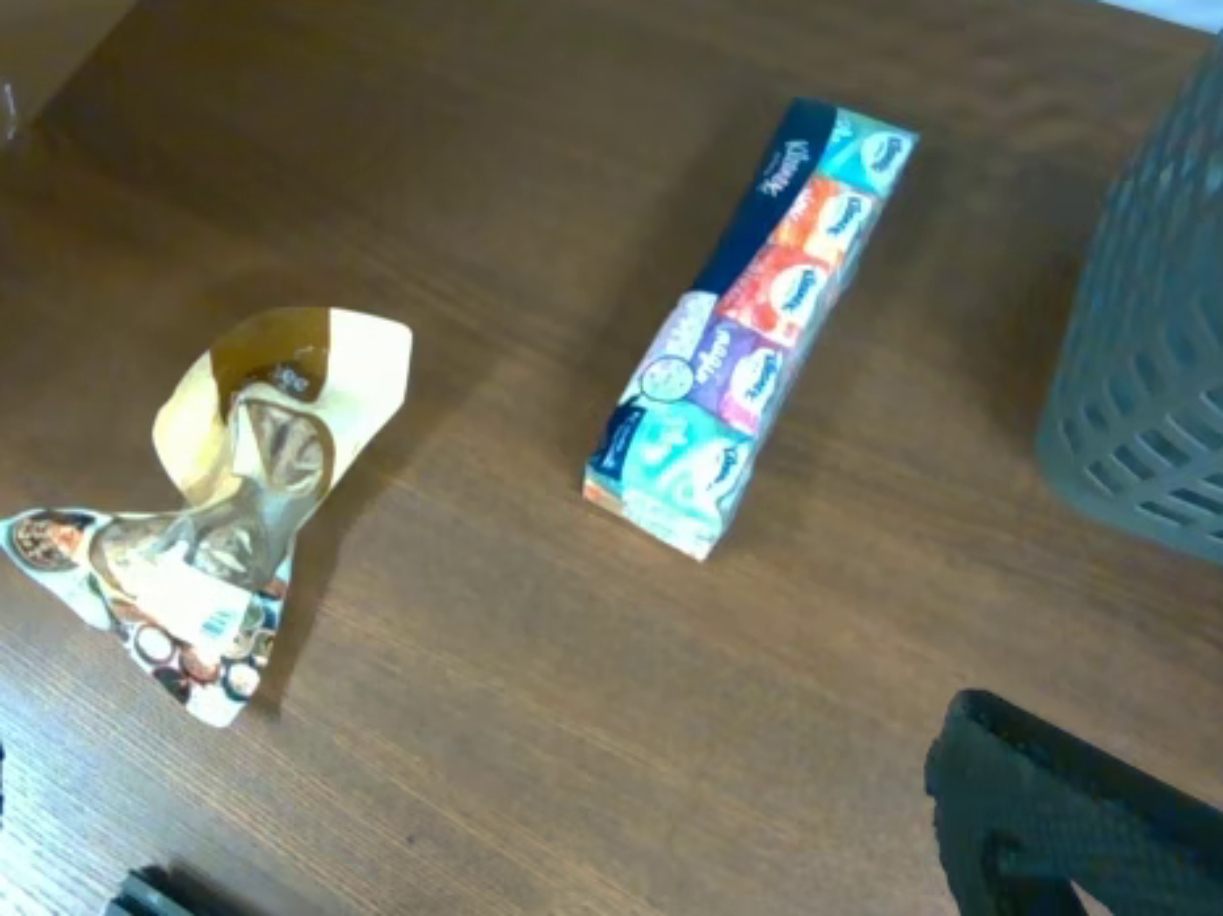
<question>If the wrapper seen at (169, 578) were pushed toward the right edge of the photo, would it get horizontally farther from the colourful tissue pack?
A) yes
B) no</question>
<answer>B</answer>
<question>Measured horizontally, which side edge of the photo is a shorter distance from the wrapper: left or right?
A) left
B) right</question>
<answer>A</answer>
